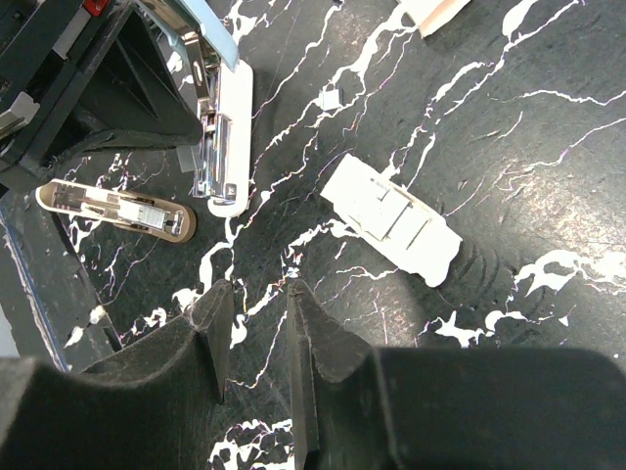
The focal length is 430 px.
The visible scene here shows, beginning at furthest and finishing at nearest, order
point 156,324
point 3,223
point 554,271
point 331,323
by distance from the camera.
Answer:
1. point 3,223
2. point 156,324
3. point 554,271
4. point 331,323

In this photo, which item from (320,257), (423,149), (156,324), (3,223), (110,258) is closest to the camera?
(423,149)

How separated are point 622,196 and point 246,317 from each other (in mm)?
207

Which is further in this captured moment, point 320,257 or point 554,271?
point 320,257

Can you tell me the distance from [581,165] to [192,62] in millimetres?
213

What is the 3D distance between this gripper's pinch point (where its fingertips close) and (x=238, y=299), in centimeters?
13.6

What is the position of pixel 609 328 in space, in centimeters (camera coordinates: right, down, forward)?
(12.6, 4.0, 18.9)

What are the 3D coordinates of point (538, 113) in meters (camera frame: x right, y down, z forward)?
(0.105, -0.057, 0.207)

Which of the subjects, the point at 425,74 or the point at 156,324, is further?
the point at 156,324

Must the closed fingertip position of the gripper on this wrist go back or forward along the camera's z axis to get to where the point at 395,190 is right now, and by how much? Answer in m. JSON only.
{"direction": "forward", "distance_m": 0.081}

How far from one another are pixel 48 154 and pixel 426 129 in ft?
0.588

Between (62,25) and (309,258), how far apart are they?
0.551 feet

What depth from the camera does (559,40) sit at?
205 mm

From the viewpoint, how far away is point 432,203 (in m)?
0.226

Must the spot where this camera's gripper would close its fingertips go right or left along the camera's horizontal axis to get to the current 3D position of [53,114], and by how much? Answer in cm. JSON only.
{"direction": "left", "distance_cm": 7.4}

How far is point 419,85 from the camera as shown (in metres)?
0.234

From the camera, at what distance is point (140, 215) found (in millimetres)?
302

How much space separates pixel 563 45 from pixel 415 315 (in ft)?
0.477

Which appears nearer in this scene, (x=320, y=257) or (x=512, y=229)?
(x=512, y=229)

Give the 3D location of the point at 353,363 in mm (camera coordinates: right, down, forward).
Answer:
(7, 23, 75)

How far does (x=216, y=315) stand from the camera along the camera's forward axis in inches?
4.45

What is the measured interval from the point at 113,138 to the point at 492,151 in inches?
7.01

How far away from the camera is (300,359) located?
0.272ft

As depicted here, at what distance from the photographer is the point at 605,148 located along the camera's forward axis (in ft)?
0.637

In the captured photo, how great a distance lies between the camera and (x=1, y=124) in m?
0.128

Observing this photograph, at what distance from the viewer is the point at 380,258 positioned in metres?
0.237

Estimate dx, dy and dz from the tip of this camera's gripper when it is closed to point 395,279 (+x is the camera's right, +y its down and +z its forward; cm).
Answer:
(6.4, 0.5, 8.4)
